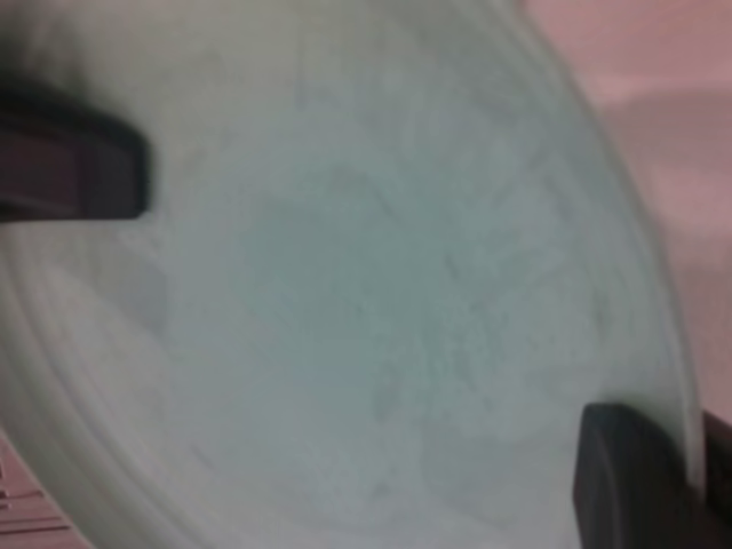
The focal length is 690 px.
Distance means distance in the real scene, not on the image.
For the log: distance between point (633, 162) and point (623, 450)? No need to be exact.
It's about 15 cm.
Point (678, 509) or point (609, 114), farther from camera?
Point (609, 114) is the more distant one.
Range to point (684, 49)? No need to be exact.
Somewhere near 23 cm.
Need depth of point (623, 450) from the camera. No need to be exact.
About 10 cm.
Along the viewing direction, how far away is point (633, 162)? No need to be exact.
Roughly 23 cm.
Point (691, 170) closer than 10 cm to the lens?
No.
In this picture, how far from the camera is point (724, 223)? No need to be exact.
Roughly 21 cm from the viewpoint.
